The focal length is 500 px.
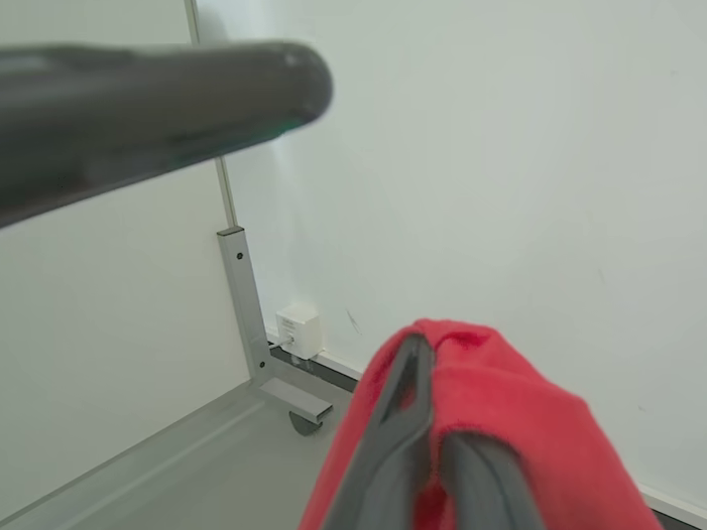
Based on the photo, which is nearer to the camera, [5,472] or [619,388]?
[619,388]

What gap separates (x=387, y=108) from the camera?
0.75 m

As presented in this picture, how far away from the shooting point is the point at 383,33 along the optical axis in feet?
2.35

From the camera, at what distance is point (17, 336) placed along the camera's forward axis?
70.7 centimetres

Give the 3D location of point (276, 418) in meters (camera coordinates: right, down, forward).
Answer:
(-0.154, 0.308, 0.998)

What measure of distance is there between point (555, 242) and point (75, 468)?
0.78 metres

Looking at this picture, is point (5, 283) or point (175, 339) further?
point (175, 339)

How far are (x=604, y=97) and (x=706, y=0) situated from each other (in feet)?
0.41

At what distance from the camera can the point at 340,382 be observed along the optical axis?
1030 millimetres

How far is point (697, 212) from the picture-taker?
0.48 meters

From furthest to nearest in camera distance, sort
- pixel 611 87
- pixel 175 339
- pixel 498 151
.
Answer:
pixel 175 339 > pixel 498 151 > pixel 611 87

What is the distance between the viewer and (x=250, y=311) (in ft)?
3.04

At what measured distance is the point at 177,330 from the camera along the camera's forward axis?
0.86 metres

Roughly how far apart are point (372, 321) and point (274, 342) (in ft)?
0.93

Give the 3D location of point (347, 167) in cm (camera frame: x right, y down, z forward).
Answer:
(-0.8, -15.9, 84.5)

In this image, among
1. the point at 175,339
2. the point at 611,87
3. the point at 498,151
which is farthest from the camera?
the point at 175,339

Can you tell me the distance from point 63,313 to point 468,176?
585 mm

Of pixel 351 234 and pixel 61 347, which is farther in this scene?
pixel 351 234

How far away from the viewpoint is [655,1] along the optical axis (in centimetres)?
46.5

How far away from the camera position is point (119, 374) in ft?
2.64

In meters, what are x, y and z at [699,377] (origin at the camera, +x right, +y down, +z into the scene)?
(0.415, 0.133, 0.522)

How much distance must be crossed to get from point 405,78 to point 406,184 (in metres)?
0.15

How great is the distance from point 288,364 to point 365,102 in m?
0.61
